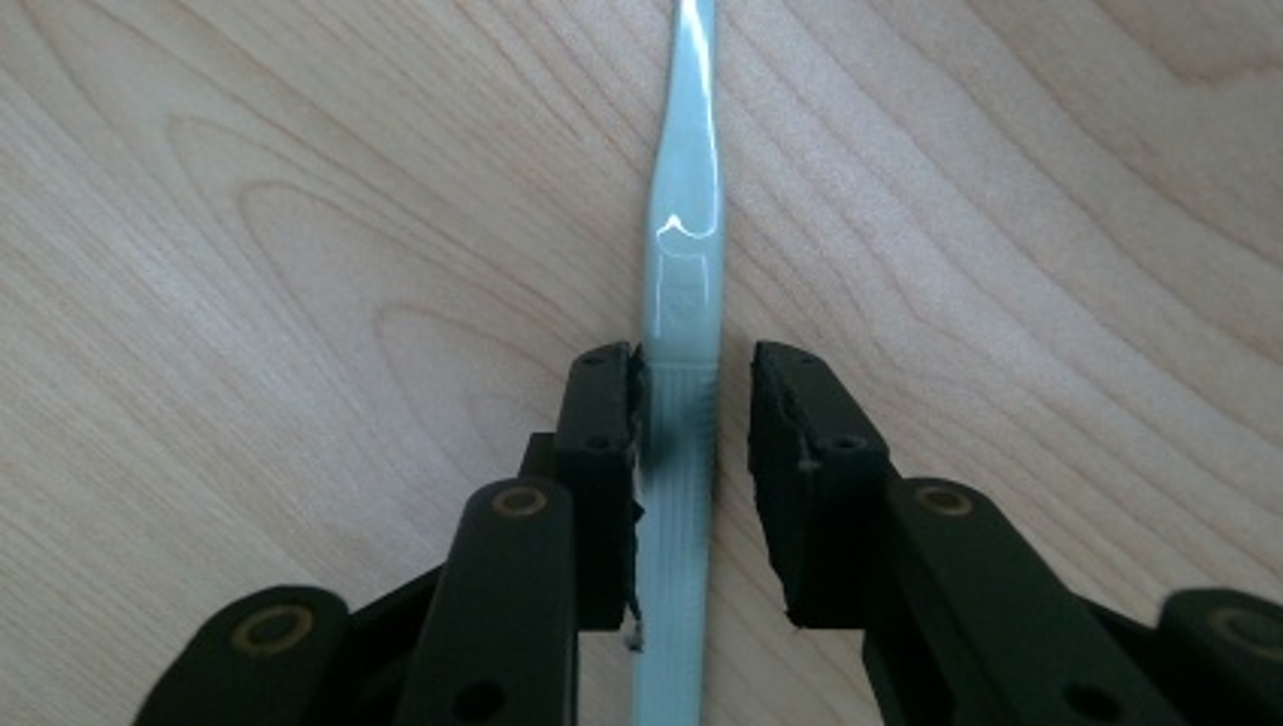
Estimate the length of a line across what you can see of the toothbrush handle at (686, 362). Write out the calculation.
Physical size ≈ 1.2 cm
Opposite edges: (644, 361), (720, 364)
Size in the image = sqrt((720 - 644)^2 + (364 - 361)^2) = 76 px
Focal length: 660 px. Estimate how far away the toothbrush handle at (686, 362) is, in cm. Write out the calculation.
Depth = focal length * physical size / size in the image = 660 * 1.2 / 76 = 10.4 cm
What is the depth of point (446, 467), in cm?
11.6
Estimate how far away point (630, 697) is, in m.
0.121
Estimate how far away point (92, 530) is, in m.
0.119
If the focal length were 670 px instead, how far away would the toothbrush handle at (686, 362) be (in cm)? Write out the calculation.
Depth = focal length * physical size / size in the image = 670 * 1.2 / 76 = 10.6 cm
